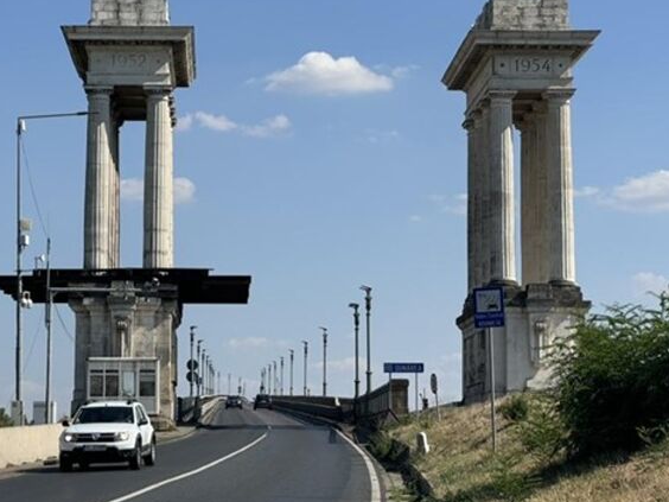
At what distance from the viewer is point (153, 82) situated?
244ft

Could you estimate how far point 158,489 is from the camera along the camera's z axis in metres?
26.1

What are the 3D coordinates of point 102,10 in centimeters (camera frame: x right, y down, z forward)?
(-1240, -1288, 7559)

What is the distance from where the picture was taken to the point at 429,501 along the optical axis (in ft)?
70.4

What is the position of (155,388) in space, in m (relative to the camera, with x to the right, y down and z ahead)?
(-8.35, 6.43, 66.27)

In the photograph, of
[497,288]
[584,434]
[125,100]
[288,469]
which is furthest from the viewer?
[125,100]

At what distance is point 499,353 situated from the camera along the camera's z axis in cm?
7011

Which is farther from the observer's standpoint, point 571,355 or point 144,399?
point 144,399

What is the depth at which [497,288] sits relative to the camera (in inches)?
1092

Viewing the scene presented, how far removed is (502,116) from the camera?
72.9 metres

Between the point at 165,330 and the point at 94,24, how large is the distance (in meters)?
16.6

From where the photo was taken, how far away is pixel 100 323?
73.0 m

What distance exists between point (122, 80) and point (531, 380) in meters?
26.3

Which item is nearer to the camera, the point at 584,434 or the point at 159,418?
the point at 584,434

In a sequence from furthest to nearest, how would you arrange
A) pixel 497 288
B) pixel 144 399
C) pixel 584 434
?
1. pixel 144 399
2. pixel 497 288
3. pixel 584 434

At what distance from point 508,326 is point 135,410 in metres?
38.0

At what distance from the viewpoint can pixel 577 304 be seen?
69.6 metres

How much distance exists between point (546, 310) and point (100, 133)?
24671mm

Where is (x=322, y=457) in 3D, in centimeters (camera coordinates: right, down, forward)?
(-36, 598, 4118)

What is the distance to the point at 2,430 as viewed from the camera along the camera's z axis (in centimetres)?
3636

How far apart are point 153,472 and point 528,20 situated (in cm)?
4746

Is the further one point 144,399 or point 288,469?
point 144,399

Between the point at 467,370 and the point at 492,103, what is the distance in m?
14.3
